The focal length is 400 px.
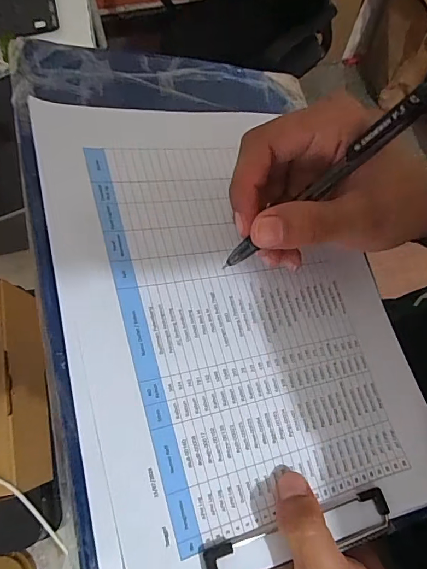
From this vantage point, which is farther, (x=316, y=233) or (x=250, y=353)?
(x=250, y=353)

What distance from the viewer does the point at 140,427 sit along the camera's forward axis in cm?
20.8

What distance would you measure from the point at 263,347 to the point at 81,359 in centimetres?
11.0

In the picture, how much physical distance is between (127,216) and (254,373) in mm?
126

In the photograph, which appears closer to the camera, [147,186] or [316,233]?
[316,233]

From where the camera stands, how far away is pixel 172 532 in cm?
18.9

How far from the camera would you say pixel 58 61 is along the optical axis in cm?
29.0

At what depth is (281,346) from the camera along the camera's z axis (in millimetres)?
256

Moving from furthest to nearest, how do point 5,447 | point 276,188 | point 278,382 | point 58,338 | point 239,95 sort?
point 5,447
point 239,95
point 276,188
point 278,382
point 58,338

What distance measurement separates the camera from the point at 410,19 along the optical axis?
1.544 meters

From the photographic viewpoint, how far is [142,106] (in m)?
0.298

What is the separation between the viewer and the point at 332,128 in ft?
0.737

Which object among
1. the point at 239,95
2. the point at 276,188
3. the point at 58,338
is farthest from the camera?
the point at 239,95

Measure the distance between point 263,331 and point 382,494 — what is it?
0.124m

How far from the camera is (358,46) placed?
71.84 inches

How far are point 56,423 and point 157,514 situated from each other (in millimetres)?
69

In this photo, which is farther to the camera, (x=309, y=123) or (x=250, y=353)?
(x=250, y=353)

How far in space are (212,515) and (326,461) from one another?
0.078 metres

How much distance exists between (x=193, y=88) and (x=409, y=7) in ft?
5.399

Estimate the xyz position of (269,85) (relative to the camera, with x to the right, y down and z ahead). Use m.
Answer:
(0.046, -0.158, 0.352)

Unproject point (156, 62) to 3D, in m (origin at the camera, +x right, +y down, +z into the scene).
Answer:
(-0.042, -0.158, 0.318)

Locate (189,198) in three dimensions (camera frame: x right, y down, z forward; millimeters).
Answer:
(-16, -54, 281)

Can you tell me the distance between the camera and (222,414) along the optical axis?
0.225 m
